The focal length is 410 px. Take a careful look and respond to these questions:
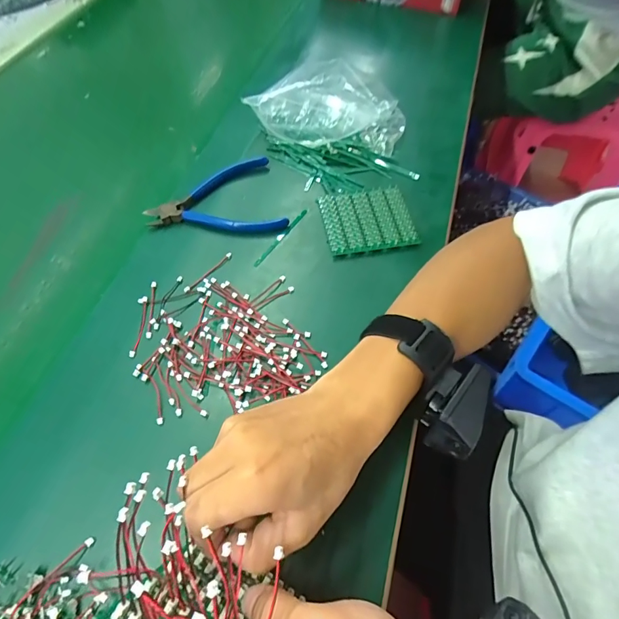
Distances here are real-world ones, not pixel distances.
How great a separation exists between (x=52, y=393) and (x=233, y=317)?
16.5cm

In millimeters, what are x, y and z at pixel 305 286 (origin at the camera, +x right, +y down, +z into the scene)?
(-4, -22, 382)

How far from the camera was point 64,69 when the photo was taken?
0.880m

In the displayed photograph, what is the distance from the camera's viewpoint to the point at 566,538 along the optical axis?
33.4cm

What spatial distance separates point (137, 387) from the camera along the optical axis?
333mm

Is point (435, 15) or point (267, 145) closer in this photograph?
point (267, 145)

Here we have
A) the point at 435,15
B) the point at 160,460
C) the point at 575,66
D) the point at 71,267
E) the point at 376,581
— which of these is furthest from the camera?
the point at 575,66

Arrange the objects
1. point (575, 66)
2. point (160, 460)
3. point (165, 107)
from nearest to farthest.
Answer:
point (160, 460) → point (575, 66) → point (165, 107)

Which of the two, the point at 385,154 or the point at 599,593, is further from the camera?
the point at 385,154

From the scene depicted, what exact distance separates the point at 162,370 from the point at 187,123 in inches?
40.40

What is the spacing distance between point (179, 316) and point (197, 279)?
0.042 m

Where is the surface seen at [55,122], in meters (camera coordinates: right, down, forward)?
(-0.545, -0.401, 0.869)

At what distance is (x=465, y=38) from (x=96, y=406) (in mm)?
837

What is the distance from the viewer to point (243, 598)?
21.9 centimetres

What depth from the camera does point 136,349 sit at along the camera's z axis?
0.345 m

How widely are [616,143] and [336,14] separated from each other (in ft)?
2.967

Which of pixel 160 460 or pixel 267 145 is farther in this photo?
pixel 267 145

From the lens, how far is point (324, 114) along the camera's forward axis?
49.7 centimetres

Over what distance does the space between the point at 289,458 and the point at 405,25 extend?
2.526 feet

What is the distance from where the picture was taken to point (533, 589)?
350mm

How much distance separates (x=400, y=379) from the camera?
25.7cm

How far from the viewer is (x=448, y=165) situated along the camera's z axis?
45.9 cm

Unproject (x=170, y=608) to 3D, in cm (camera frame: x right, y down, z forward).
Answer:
(-6.7, 14.4, 19.5)
